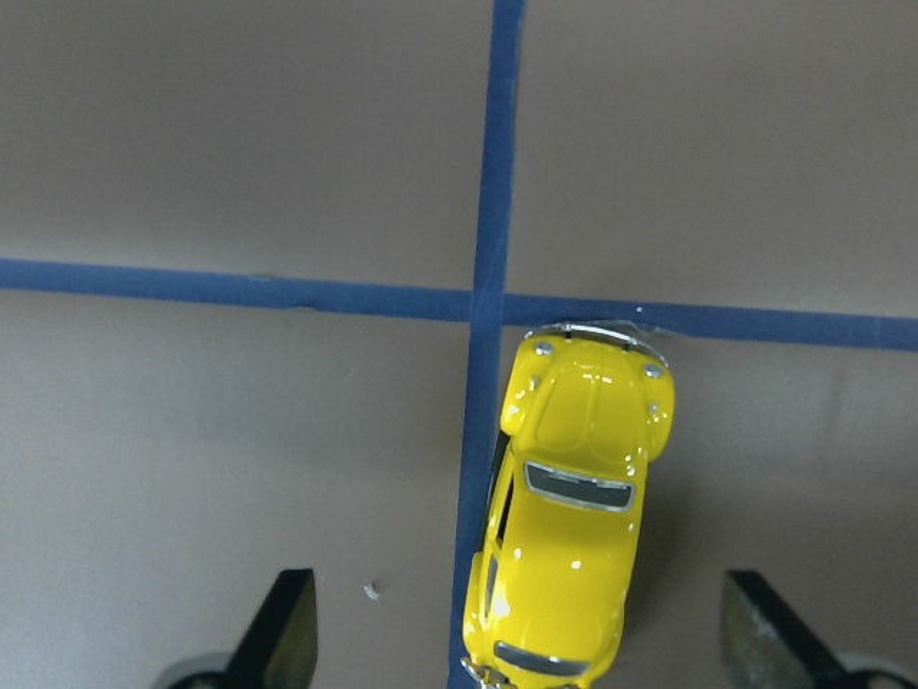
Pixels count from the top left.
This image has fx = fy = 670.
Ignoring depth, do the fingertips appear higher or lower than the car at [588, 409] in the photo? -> lower
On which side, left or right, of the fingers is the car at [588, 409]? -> right
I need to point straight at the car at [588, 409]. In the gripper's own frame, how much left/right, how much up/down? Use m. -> 0.021 to the right, then 0.038 up
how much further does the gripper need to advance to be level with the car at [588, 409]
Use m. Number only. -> 0.023
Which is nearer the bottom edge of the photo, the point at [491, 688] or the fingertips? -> the point at [491, 688]
